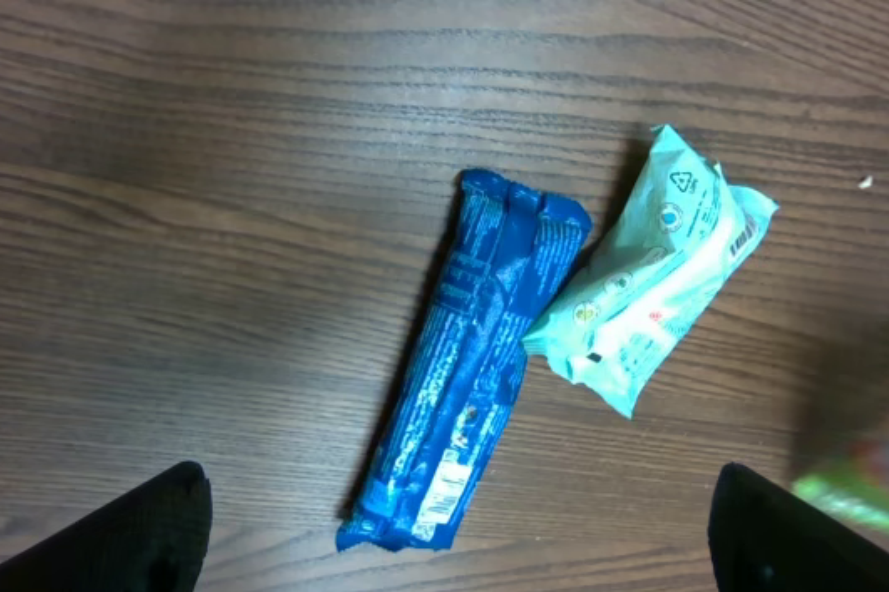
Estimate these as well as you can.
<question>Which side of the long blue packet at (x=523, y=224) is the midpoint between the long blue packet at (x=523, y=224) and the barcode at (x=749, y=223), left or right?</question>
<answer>right</answer>
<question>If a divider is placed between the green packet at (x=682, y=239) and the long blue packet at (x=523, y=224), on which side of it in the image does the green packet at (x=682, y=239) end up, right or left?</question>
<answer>right</answer>
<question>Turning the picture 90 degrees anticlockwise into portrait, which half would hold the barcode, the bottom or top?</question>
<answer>top</answer>
